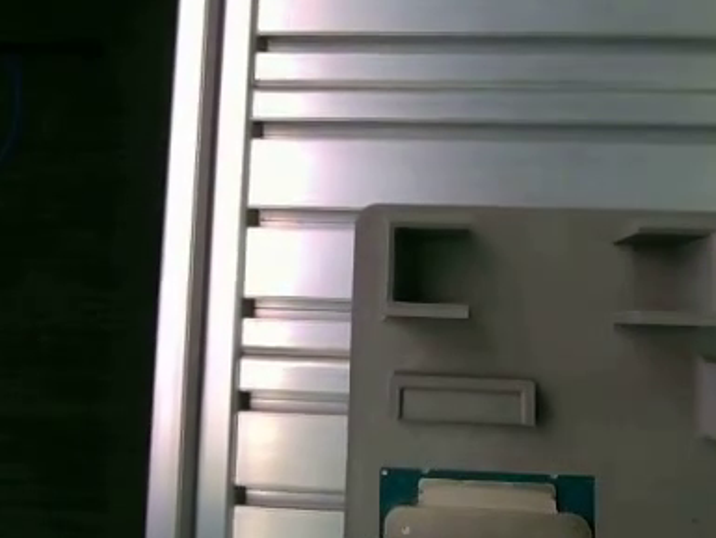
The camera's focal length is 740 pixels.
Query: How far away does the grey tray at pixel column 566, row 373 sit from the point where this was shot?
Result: 30.0 cm or so.
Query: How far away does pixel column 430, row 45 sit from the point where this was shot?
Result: 32.1 cm or so.
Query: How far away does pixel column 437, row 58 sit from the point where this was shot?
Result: 32.0 cm or so.
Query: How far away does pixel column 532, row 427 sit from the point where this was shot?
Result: 30.0 cm or so.
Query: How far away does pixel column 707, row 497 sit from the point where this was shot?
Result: 29.3 cm or so.
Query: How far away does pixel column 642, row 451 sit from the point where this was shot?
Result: 29.6 cm or so.
